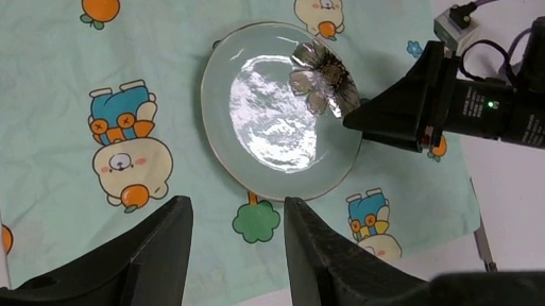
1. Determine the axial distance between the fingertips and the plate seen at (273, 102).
about 0.255 m
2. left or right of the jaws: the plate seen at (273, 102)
right
